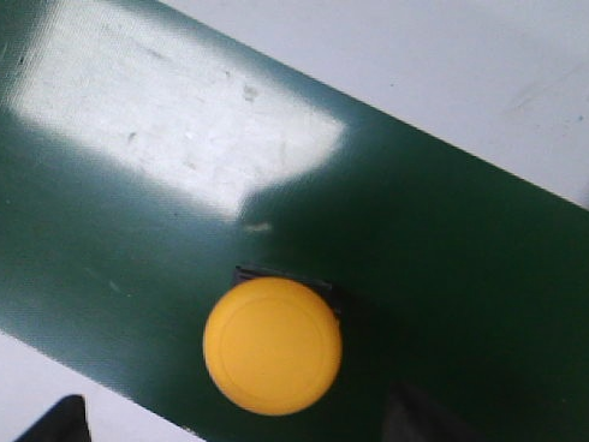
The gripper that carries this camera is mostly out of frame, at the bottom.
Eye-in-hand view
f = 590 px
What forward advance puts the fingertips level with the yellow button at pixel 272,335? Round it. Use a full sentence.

Only counting the approach direction, the yellow button at pixel 272,335 is forward of the fingertip plane by 3 cm.

